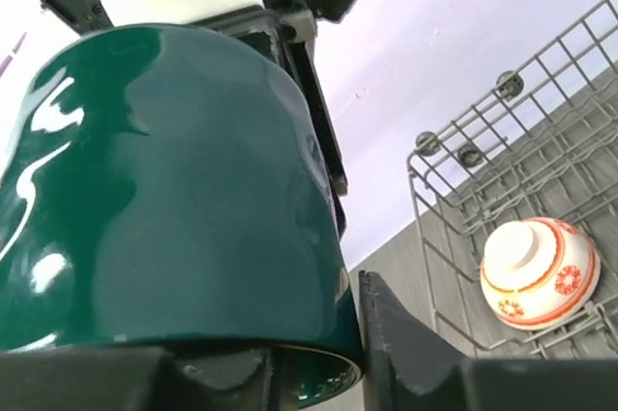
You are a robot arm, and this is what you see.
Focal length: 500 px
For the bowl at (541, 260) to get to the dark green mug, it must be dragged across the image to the left.
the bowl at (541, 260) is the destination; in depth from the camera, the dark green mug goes farther
